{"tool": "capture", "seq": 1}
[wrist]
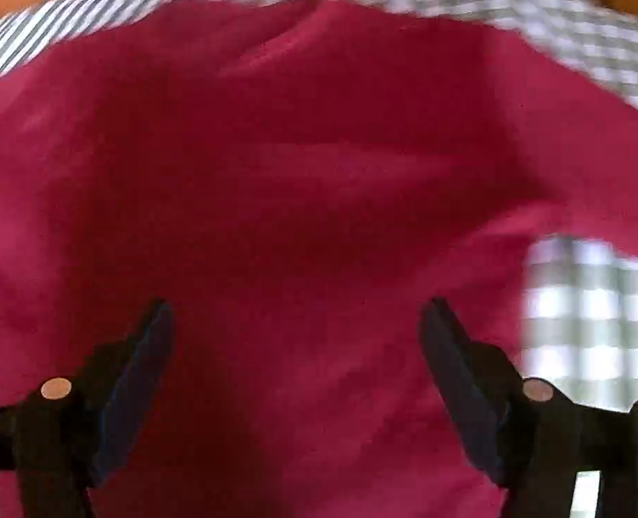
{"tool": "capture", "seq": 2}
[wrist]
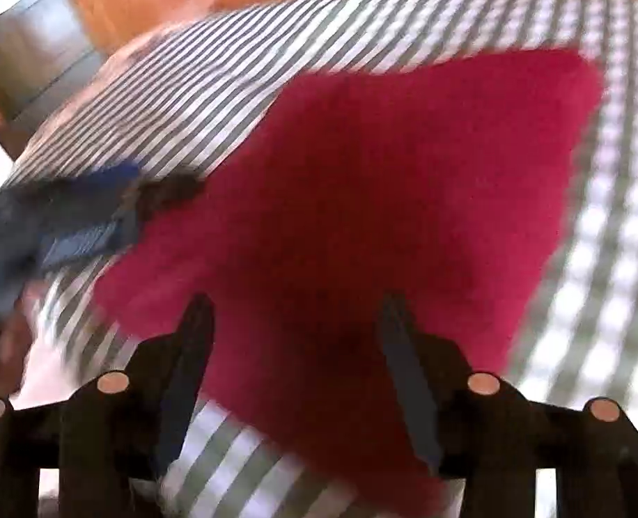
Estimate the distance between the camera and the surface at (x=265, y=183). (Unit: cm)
27.8

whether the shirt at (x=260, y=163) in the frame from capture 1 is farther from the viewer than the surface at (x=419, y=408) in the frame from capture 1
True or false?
True.

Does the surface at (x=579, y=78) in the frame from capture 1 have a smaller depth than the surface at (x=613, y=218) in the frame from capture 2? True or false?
False.

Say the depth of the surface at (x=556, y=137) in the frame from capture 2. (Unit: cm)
22.0

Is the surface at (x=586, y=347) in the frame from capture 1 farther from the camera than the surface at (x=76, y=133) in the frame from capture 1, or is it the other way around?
surface at (x=76, y=133) in the frame from capture 1

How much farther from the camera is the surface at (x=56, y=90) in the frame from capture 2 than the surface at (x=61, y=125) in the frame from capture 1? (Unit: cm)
185.4

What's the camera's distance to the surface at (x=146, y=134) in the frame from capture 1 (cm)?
24.6

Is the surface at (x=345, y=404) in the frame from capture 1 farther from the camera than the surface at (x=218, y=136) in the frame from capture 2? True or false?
False.

